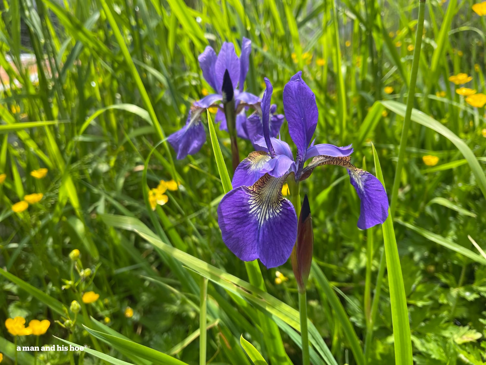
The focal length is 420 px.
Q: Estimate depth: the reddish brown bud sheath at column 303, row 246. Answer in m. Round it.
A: Its depth is about 0.17 m.
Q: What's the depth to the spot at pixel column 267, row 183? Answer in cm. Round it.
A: About 18 cm.
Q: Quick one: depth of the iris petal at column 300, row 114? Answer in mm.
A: The iris petal at column 300, row 114 sits about 179 mm away.
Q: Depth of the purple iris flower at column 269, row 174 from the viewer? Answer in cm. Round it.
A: Its depth is about 17 cm.
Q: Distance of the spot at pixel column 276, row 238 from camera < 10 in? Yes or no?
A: yes
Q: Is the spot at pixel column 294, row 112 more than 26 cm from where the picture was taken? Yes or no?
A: no
